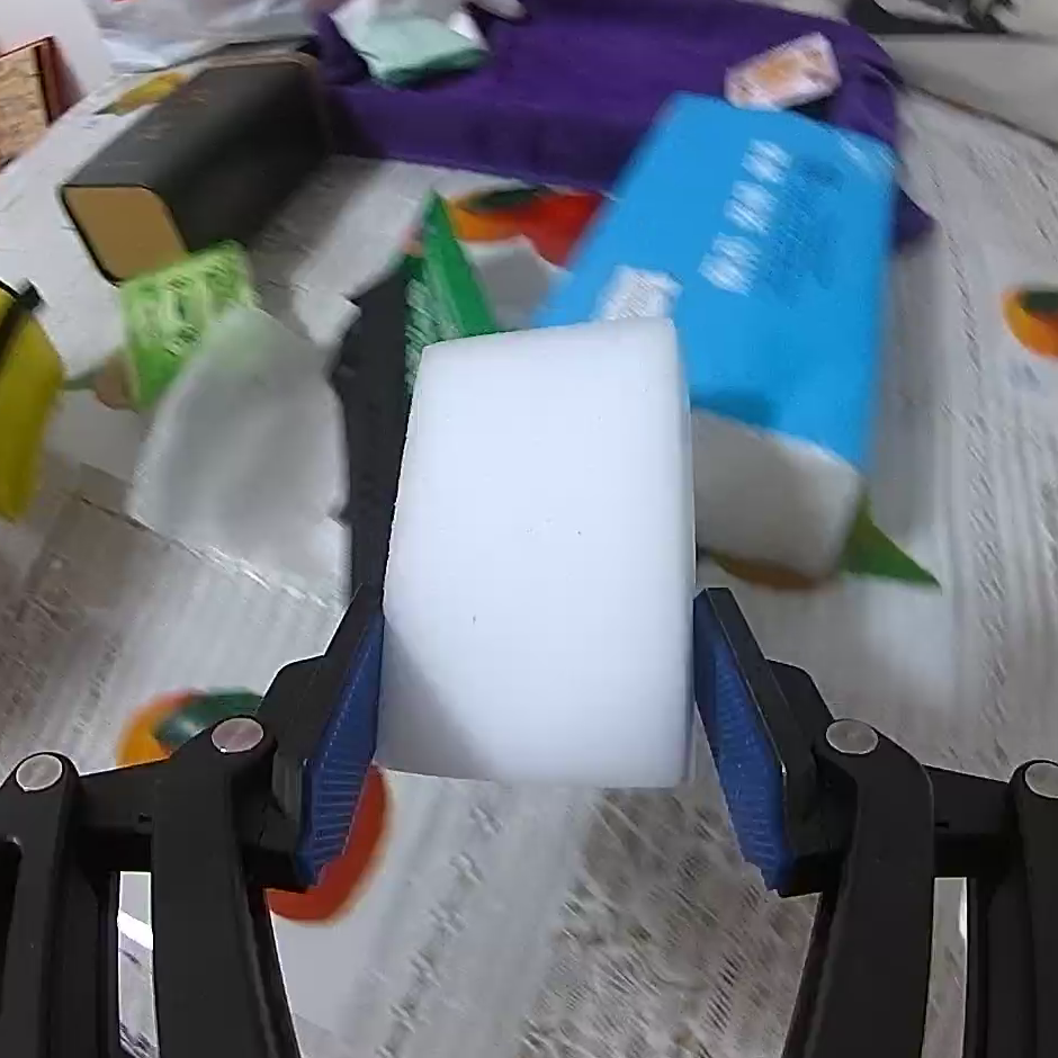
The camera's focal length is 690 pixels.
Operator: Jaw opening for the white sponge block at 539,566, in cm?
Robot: 4.9
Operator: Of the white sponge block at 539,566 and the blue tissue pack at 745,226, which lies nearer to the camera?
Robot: white sponge block
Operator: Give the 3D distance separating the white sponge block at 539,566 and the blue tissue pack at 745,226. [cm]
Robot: 12.7
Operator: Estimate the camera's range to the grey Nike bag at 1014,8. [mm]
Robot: 296
